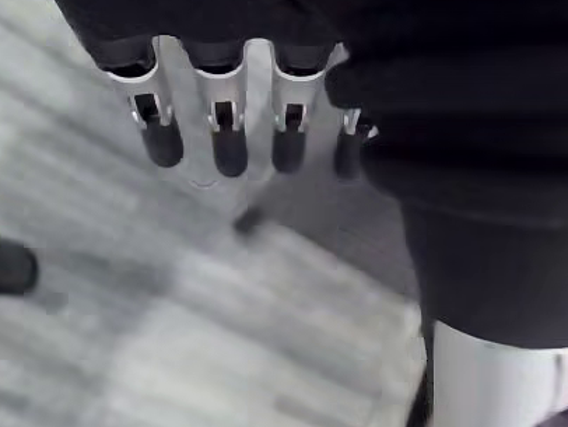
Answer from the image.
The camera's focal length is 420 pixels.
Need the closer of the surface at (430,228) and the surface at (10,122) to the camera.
surface at (430,228)
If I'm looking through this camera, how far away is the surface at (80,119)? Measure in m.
0.602
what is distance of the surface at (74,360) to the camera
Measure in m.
0.544
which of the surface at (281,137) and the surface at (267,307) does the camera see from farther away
surface at (267,307)
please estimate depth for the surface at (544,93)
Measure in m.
0.050
